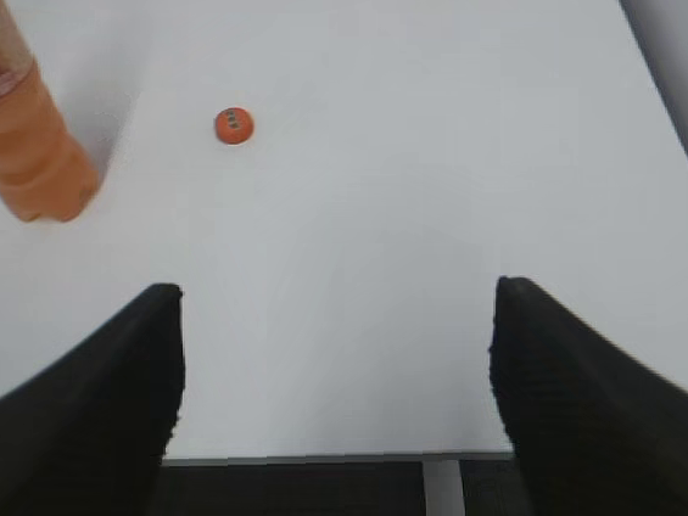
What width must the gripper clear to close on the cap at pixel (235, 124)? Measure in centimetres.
Just about 3.0 cm.
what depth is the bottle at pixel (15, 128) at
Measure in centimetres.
Estimated at 36.2 cm.
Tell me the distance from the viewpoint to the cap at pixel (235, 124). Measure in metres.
It's roughly 0.463 m from the lens.
